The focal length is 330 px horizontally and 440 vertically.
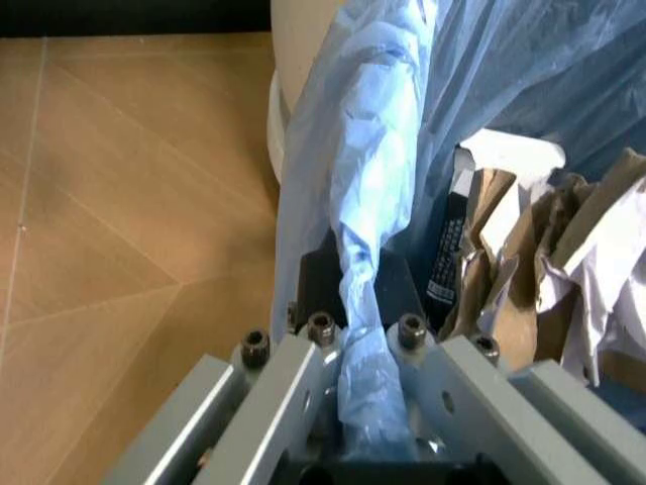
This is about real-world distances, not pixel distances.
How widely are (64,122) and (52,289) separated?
0.23 m

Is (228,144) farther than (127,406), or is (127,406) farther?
(228,144)

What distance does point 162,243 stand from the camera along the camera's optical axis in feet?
1.56

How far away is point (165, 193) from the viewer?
0.51m

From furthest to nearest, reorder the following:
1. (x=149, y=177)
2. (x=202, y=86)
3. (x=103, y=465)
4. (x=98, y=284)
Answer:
(x=202, y=86) → (x=149, y=177) → (x=98, y=284) → (x=103, y=465)

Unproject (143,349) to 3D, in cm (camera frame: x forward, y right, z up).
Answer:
(41.1, -22.2, -10.0)

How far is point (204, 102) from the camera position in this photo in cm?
60.5

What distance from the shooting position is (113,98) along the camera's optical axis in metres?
0.57

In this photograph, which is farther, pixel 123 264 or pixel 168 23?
pixel 168 23

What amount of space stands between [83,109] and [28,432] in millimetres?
388

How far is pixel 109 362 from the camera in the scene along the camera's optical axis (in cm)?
39.8

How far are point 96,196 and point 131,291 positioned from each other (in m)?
0.14

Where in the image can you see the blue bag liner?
(353, 202)

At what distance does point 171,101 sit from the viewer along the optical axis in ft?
1.94

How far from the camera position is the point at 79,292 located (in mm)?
426

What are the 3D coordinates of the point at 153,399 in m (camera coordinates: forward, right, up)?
(0.390, -0.199, -0.141)

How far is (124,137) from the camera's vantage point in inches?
21.25

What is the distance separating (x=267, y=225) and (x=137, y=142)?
0.806 ft
